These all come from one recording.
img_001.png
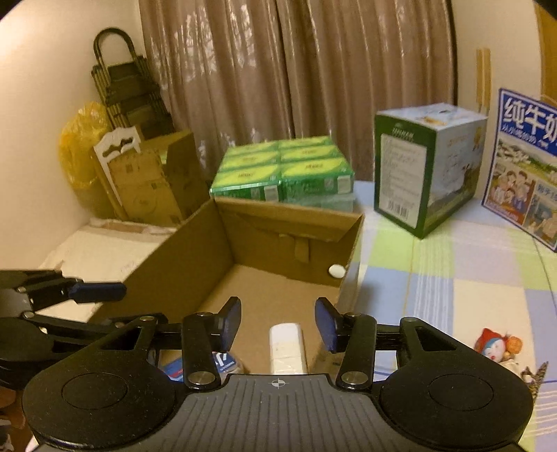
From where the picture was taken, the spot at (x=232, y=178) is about 48cm away.
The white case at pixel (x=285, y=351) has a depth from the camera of 28cm.
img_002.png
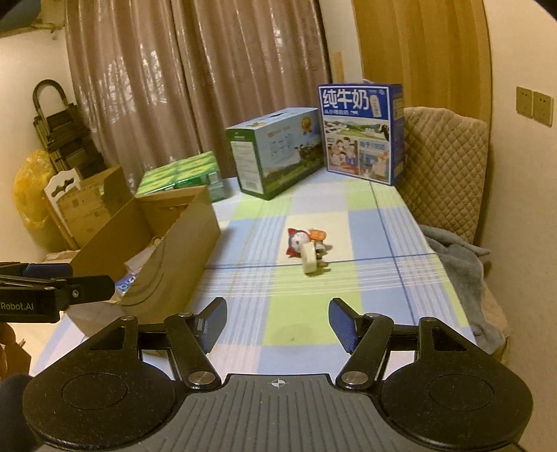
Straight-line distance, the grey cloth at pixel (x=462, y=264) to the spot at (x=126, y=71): 213cm.
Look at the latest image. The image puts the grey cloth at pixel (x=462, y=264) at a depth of 66cm.
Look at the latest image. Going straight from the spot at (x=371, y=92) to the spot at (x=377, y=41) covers 23cm.
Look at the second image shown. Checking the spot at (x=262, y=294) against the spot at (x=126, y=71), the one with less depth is the spot at (x=262, y=294).
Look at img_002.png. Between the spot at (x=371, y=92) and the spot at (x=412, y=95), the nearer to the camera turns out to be the spot at (x=371, y=92).
